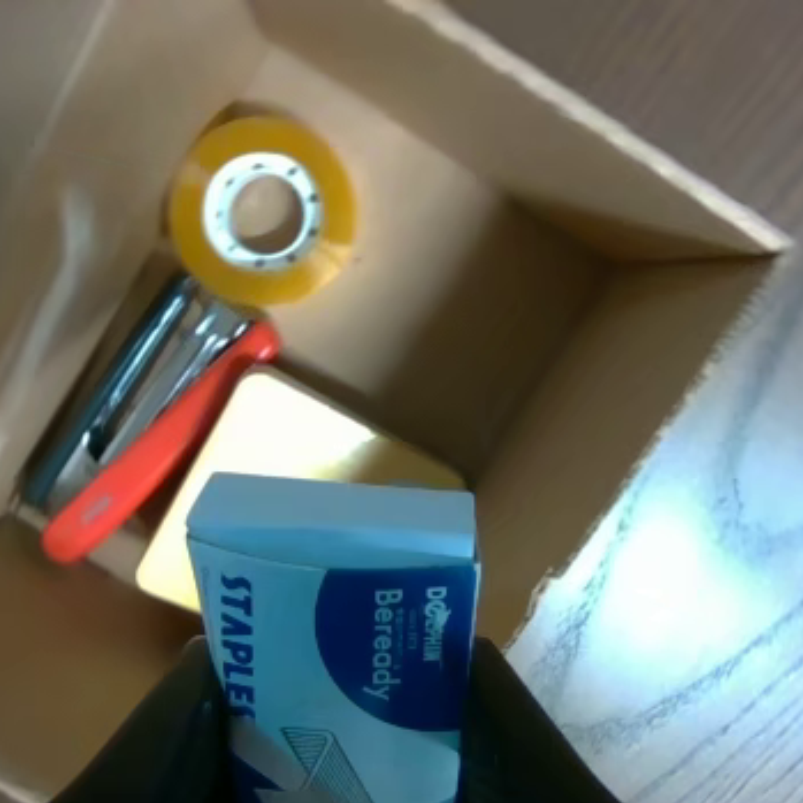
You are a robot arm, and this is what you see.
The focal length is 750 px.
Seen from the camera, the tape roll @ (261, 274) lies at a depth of 227 millimetres.
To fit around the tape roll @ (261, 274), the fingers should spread 55 millimetres.
